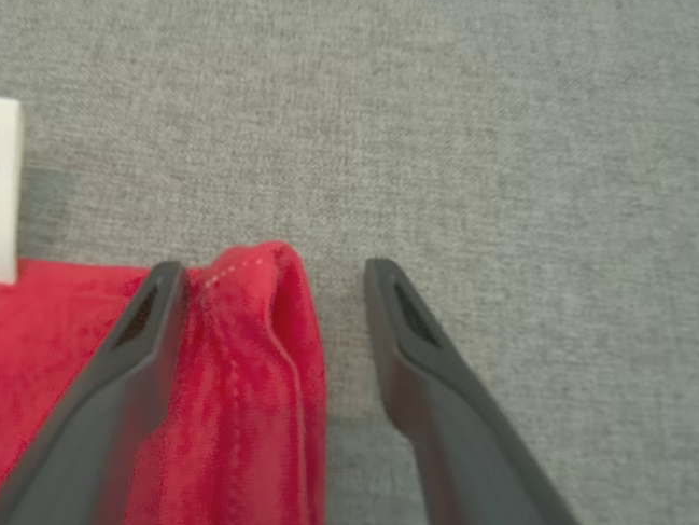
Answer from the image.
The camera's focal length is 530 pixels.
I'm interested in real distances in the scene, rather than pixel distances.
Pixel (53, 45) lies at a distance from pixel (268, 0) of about 55mm.
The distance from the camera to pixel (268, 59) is 124mm.
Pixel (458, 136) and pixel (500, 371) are 53mm apart.
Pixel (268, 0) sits 131mm from the camera.
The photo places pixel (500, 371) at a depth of 110mm.
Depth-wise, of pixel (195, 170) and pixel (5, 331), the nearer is pixel (5, 331).
